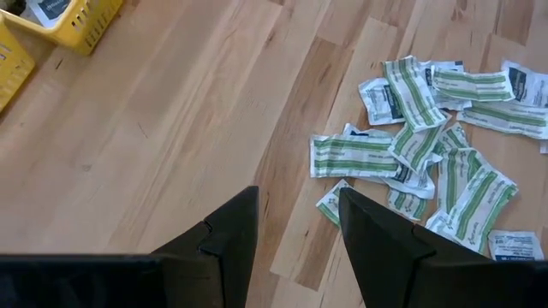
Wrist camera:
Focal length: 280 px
Along the camera's viewing axis, the spot at column 390, row 37 is 30 centimetres out.
The 3D distance between the spot at column 229, row 91 and the spot at column 160, row 150 comes to 8 centimetres.
The distance between the camera and the spot at column 160, row 150 comes out to 25 centimetres.
Measured from the camera, the farther of the spot at column 229, row 91 and the spot at column 119, row 252 is the spot at column 229, row 91.
Between the spot at column 289, row 115 and the spot at column 385, row 293, the distance is 21 centimetres.
The distance between the camera and the spot at column 372, row 136 comes out to 26 centimetres.
